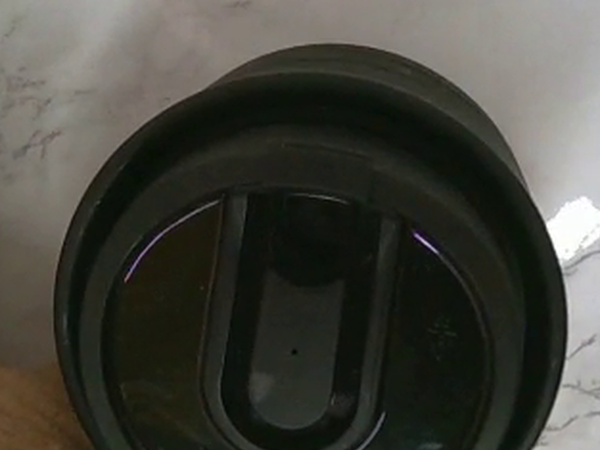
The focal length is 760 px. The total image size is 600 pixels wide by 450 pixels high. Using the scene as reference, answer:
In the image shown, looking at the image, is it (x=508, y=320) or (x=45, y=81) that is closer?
(x=508, y=320)

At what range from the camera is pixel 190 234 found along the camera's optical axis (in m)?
0.118

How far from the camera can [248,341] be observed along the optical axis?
0.394ft

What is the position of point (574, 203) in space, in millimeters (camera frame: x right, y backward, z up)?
(61, -167, 5)

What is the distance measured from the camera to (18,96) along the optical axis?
0.576 feet

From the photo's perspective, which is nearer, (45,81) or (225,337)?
(225,337)

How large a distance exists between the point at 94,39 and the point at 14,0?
19mm

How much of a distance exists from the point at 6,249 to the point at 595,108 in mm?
142

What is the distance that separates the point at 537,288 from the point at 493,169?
2.0 centimetres

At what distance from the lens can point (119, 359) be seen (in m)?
0.126

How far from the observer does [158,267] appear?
120 mm

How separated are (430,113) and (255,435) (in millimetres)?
60

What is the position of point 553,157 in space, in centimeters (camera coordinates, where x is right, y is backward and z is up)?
(5.5, -16.4, 1.5)

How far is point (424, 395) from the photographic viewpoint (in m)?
0.118

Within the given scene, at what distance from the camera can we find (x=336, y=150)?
109 millimetres

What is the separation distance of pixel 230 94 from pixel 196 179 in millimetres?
16

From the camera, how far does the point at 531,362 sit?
4.77 inches

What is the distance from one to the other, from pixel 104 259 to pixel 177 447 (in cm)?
3.5

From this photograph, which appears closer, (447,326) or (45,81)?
(447,326)

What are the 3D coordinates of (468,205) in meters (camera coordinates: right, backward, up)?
(0.026, -0.116, 0.003)

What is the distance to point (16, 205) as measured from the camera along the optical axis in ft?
0.606
